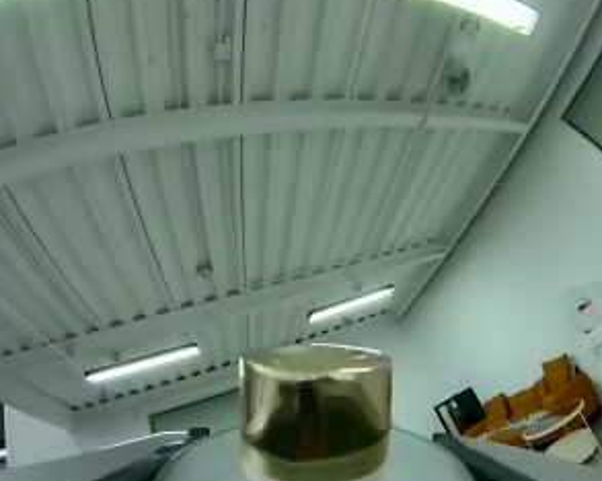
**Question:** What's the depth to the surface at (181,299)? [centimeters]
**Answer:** About 285.1 centimeters.

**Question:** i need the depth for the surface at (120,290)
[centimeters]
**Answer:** It's 244.5 centimeters away.

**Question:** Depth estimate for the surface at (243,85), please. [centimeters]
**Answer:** About 170.2 centimeters from the camera.

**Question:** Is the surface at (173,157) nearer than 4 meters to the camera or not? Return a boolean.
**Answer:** true

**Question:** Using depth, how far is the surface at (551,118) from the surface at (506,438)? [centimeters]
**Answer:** Somewhere around 346.5 centimeters.

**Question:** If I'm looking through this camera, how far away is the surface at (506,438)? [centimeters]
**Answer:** 261.1 centimeters, roughly.

